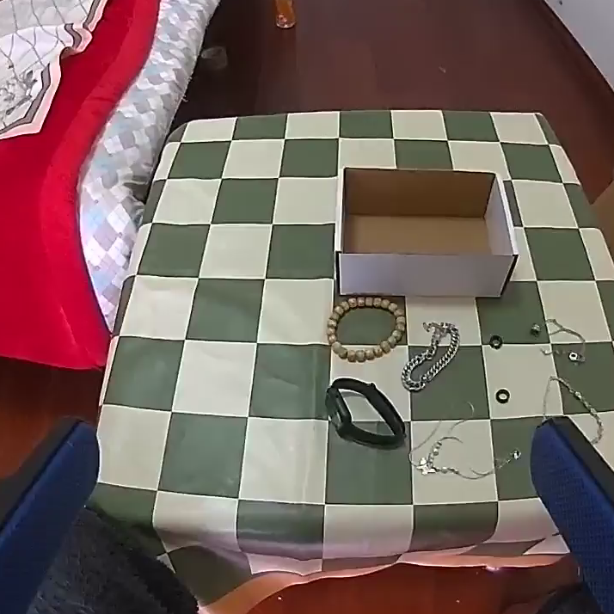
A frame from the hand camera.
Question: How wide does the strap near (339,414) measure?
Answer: 3 in

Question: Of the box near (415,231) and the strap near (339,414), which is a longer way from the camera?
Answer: the box

